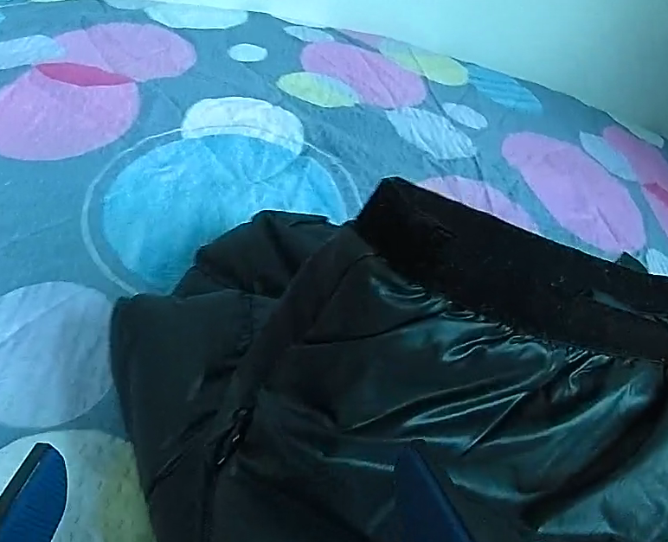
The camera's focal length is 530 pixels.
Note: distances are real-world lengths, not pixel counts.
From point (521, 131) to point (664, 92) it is thirty-five centimetres.
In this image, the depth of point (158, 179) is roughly thirty centimetres.
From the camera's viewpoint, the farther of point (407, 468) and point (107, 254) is point (107, 254).
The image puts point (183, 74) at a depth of forty centimetres.
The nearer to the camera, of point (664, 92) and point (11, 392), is point (11, 392).
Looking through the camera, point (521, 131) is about forty-nine centimetres away.
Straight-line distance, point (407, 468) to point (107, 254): twenty centimetres.
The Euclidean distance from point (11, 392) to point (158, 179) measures sixteen centimetres.
